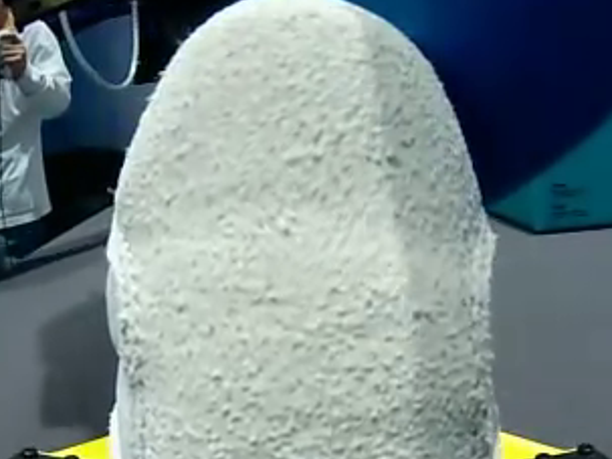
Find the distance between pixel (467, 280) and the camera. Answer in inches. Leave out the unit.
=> 2.5
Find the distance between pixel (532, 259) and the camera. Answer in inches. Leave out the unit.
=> 12.8
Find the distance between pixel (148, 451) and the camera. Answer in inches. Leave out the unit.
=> 2.3
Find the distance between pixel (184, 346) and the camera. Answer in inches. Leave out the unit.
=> 2.3
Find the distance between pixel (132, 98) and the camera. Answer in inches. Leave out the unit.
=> 95.3
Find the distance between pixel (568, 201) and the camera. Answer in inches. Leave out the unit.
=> 15.3
